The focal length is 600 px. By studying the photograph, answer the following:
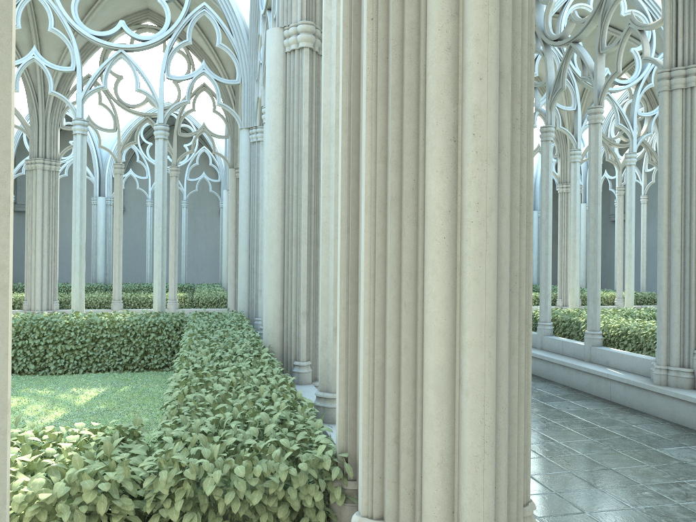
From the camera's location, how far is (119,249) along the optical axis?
14378 mm

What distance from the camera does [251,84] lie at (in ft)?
34.0

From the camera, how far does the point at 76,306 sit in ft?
32.2

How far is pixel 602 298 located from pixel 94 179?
17846 mm

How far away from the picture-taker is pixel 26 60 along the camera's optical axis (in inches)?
380

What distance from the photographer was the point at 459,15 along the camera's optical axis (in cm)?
213

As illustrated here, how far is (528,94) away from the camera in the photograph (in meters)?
2.39

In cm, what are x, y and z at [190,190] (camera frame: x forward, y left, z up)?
(2701, 705, 315)

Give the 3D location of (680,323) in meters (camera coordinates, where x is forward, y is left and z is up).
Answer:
(6.99, -3.85, -0.72)

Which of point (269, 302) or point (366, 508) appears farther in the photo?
point (269, 302)

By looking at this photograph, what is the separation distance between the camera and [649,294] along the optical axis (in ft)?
60.9

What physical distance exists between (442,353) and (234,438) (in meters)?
1.23

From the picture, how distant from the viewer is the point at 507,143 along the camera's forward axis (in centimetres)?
219

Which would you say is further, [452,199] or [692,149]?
[692,149]

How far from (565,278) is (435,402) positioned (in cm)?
1605

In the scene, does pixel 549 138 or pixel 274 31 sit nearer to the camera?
pixel 274 31

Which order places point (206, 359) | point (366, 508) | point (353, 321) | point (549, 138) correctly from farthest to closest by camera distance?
point (549, 138) → point (206, 359) → point (353, 321) → point (366, 508)

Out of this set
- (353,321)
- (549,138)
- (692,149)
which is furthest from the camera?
(549,138)

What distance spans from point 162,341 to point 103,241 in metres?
14.3

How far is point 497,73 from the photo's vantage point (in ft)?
6.85

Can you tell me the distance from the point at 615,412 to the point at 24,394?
7249mm

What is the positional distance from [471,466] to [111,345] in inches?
318

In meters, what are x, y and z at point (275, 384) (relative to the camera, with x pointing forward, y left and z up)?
(4.01, 0.48, -0.82)
